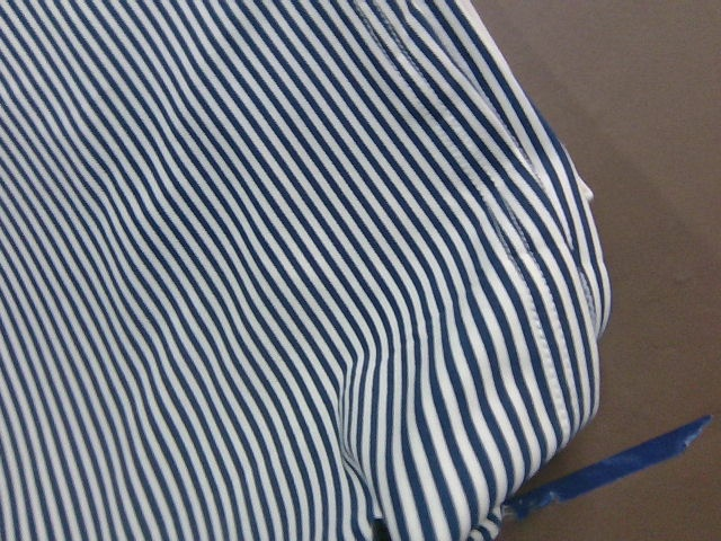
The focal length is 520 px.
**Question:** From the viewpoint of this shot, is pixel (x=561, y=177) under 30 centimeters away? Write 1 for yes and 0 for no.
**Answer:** 1

